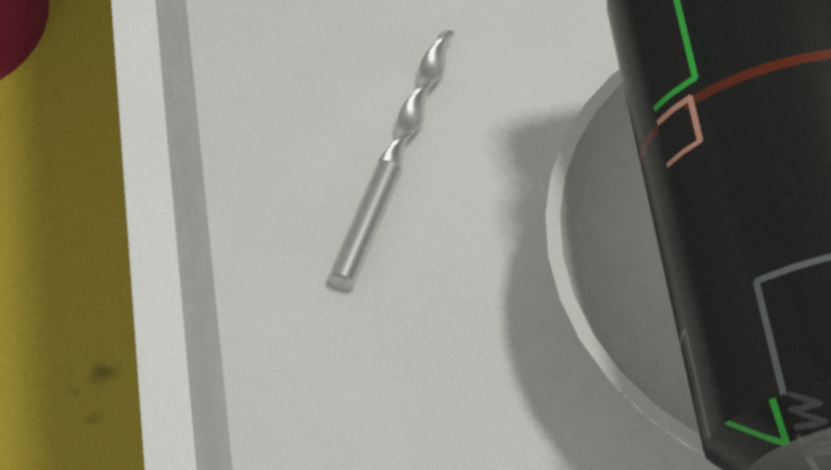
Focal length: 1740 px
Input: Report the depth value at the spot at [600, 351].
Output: 34.4 centimeters
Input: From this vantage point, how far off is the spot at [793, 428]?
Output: 28.7 centimeters
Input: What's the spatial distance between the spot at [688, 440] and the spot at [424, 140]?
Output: 10.9 centimeters
